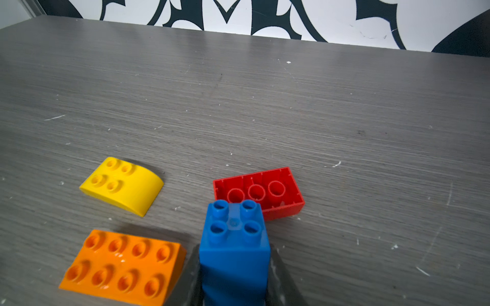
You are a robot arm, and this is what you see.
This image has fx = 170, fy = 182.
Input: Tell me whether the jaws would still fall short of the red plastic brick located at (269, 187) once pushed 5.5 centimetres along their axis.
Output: nope
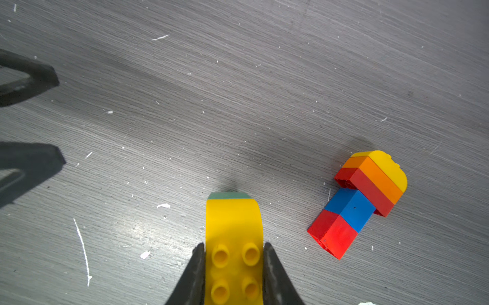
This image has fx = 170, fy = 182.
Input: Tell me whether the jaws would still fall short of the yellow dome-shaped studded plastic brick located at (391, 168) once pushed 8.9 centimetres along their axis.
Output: yep
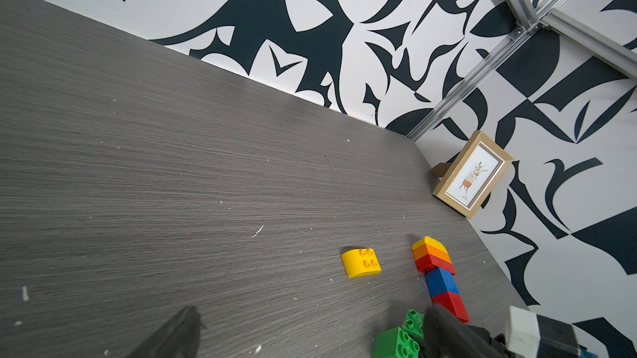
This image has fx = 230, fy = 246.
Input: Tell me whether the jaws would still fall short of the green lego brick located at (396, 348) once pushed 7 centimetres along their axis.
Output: yep
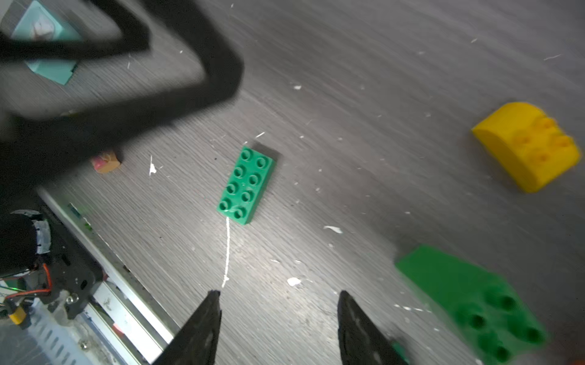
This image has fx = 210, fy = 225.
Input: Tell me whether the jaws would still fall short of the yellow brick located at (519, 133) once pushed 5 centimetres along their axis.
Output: yep
